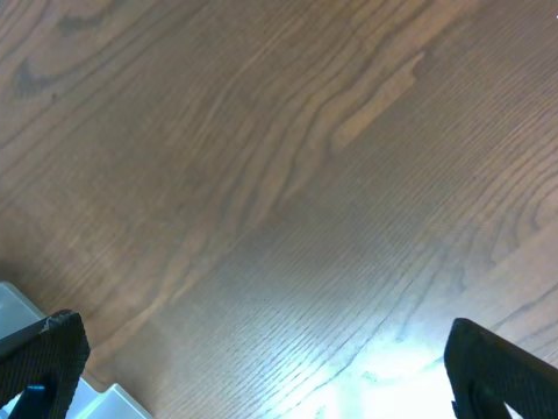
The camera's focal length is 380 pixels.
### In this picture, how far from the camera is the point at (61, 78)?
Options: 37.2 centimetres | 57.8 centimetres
37.2 centimetres

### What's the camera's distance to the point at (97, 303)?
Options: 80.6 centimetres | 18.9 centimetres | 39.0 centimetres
39.0 centimetres

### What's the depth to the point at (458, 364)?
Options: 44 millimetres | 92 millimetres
92 millimetres

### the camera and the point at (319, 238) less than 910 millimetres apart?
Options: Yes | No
Yes

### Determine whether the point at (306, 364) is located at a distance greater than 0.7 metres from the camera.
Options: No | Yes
No

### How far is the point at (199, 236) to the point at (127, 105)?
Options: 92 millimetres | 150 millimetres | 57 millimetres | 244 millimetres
150 millimetres

